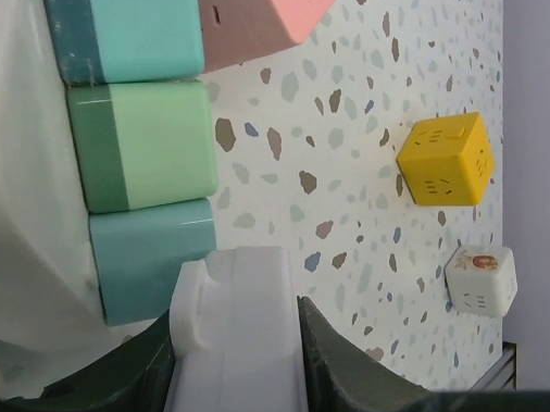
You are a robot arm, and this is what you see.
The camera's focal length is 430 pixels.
To touch the yellow cube near (446, 160) and then the teal plug near (150, 269), should the gripper travel to the left or right?

left

Scanning the photo from its right edge to its left, does the centre come after or before the yellow cube near (446, 160)?

after

If the frame were rotated by one half-turn, where would the teal plug near (150, 269) sit relative to the white plug near (237, 395), right or left?

right

If the image were flipped left-to-right, on which side of the green plug near (146, 149) would the white plug near (237, 395) be, right or left?

left

Would the white cube near (482, 279) be in the half of this photo touching the neighbouring image if the neighbour went on the right?

yes

If you flipped this picture across its vertical axis, on which side of the green plug near (146, 149) would the white cube near (482, 279) be: left or right?

left

